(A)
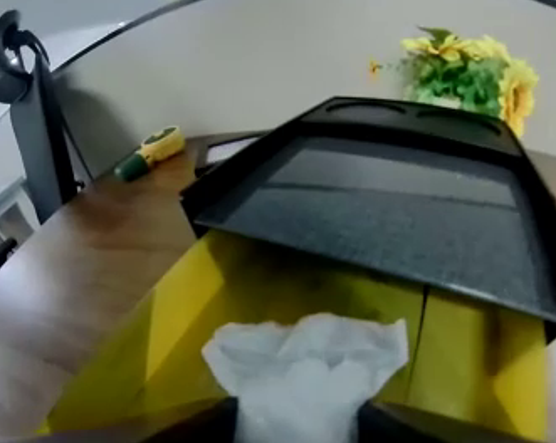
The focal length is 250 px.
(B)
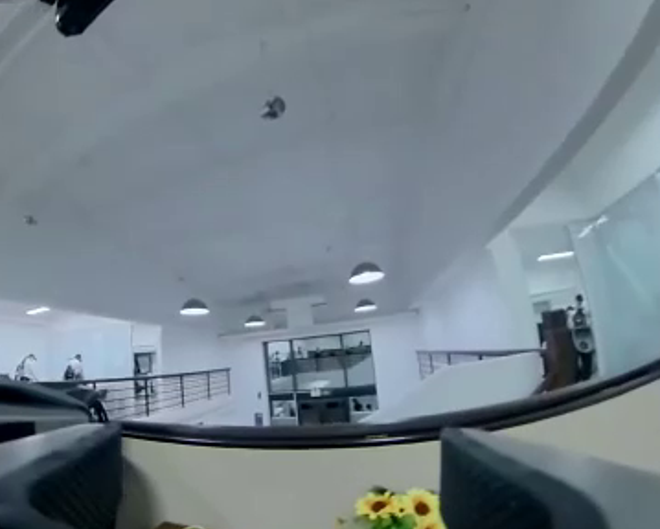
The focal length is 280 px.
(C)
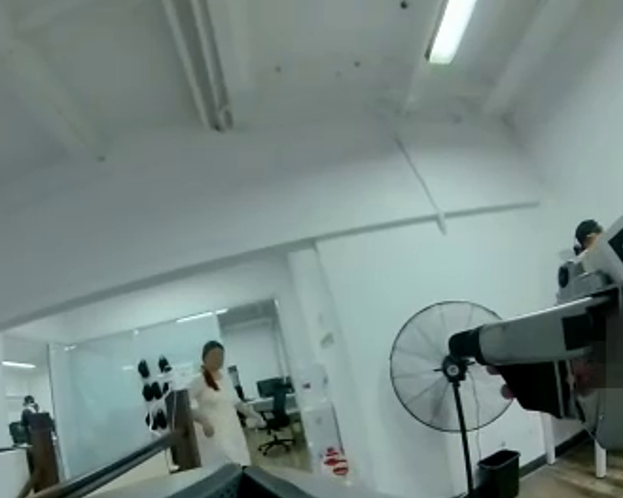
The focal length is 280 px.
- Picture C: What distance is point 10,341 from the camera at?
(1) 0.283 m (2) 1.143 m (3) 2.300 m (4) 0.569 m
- (3)
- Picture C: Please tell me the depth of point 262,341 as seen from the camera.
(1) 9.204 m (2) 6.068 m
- (2)
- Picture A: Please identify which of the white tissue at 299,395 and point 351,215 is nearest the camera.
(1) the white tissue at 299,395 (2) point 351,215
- (1)
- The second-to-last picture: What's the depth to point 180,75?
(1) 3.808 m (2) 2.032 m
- (2)
